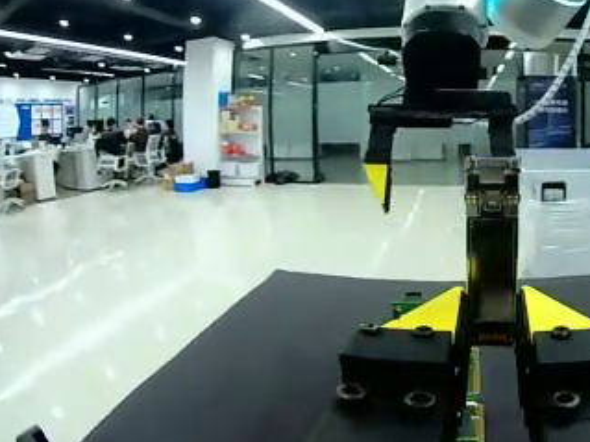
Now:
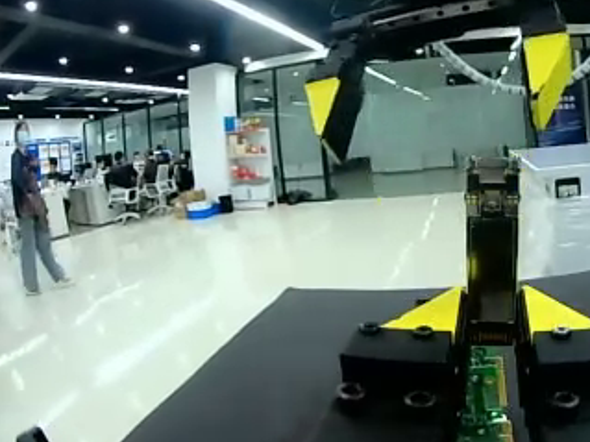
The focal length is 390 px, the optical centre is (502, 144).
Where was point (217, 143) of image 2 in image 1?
[209, 117]
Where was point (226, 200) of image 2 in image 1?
[214, 175]
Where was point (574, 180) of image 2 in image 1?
[560, 184]
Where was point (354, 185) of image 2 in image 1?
[342, 170]
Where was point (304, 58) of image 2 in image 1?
[302, 39]
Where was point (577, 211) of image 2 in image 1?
[561, 216]
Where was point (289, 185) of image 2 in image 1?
[278, 165]
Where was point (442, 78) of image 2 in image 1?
hidden
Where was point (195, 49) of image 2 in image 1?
[195, 21]
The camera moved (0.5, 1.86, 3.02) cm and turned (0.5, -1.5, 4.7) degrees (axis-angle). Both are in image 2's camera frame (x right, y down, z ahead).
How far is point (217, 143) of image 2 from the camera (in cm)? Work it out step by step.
In image 1: (209, 117)
Lens distortion: too large to triangulate
Depth ≈ 475.6 cm
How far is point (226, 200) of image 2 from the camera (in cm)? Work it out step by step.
In image 1: (214, 175)
Lens distortion: too large to triangulate
Depth ≈ 488.2 cm
